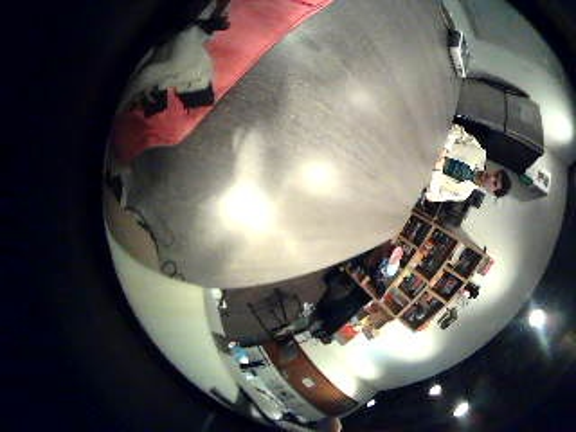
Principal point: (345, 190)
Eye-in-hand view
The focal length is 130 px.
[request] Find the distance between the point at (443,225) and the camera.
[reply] about 158.6 cm
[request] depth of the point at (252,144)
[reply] about 9.7 cm
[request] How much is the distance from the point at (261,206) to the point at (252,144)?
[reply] about 6.1 cm
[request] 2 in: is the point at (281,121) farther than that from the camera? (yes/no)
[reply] yes
